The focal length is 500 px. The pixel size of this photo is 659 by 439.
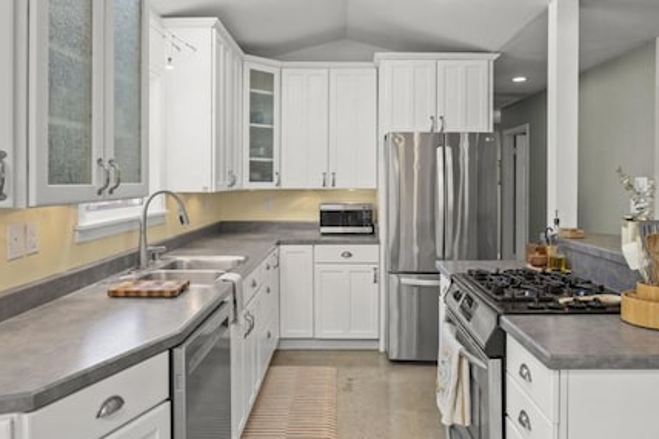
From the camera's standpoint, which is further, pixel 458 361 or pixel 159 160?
pixel 159 160

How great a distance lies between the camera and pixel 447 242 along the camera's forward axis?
3889mm

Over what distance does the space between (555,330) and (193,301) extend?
1.30 m

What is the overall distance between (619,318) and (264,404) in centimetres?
219

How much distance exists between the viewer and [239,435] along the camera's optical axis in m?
2.64

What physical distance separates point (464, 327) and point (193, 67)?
2349mm

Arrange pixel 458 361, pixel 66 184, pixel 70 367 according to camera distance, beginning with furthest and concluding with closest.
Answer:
1. pixel 458 361
2. pixel 66 184
3. pixel 70 367

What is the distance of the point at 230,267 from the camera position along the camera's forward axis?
2.83m

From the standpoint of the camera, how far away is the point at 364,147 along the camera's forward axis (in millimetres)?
4376

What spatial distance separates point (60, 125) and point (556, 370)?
1.60 meters

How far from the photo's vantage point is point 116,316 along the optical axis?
1.76 meters

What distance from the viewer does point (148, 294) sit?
2.03 metres

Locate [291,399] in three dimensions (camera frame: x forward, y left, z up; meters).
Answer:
(3.30, 0.24, -1.14)

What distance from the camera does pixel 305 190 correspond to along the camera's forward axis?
15.4 feet

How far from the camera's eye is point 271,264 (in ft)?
12.2

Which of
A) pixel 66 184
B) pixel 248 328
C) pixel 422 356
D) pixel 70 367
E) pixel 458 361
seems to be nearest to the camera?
pixel 70 367

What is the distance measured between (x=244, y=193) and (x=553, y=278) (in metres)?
3.04

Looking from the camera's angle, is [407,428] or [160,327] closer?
[160,327]

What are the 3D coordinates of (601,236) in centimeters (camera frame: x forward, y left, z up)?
(291, -159, -9)

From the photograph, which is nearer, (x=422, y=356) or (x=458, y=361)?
(x=458, y=361)

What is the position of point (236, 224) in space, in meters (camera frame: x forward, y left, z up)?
(4.69, 0.87, -0.03)

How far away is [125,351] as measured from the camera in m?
1.39

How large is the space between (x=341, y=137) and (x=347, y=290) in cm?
132
